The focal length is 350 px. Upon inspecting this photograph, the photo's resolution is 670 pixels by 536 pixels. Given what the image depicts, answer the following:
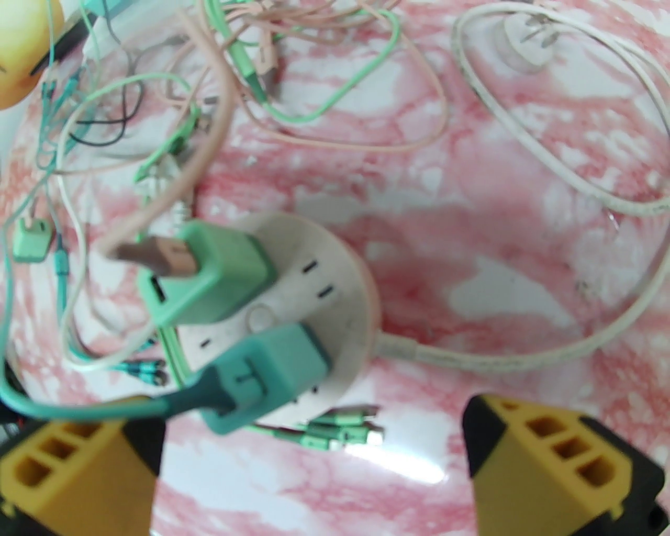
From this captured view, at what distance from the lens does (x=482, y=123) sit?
15.8cm

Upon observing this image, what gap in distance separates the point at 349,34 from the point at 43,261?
0.359 meters

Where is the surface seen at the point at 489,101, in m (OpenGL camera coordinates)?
(0.093, 0.081, -0.153)

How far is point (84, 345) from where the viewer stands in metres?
0.243

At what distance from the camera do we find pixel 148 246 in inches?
3.74

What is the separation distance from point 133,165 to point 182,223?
0.092m

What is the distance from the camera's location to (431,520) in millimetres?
139

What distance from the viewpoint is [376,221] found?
0.172 m

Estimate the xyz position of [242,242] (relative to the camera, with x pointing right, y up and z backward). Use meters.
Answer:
(-0.028, 0.005, -0.137)

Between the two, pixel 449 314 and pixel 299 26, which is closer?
pixel 449 314

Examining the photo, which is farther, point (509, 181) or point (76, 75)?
point (76, 75)

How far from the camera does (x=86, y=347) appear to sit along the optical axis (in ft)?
0.794

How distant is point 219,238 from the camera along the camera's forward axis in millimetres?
123

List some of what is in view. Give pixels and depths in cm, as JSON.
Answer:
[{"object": "light green square plug", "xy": [214, 282], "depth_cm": 11.6}, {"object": "teal square plug", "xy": [267, 377], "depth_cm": 10.3}, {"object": "round white plastic socket hub", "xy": [358, 293], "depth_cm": 14.2}]

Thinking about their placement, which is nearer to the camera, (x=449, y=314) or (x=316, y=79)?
(x=449, y=314)

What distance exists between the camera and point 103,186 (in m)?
0.255

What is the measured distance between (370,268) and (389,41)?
140mm

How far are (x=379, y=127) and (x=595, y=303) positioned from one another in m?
0.149
